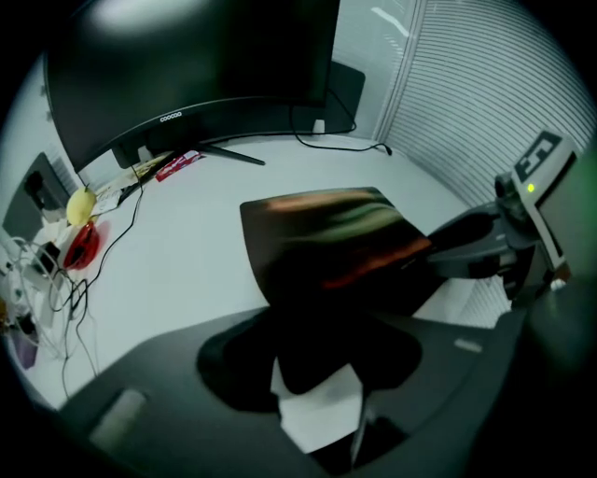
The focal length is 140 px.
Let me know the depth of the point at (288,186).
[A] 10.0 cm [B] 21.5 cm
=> B
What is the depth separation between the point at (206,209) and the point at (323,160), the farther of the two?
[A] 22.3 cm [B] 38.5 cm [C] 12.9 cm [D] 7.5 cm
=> C
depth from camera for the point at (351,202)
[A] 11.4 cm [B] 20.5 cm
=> B
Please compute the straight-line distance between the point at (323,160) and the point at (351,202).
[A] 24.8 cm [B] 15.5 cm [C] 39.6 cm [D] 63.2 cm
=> B
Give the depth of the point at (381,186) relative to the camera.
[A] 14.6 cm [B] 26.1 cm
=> B
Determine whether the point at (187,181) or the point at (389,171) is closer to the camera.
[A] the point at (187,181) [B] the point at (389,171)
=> A
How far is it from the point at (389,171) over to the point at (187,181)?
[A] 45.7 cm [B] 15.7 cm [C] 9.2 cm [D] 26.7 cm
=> A
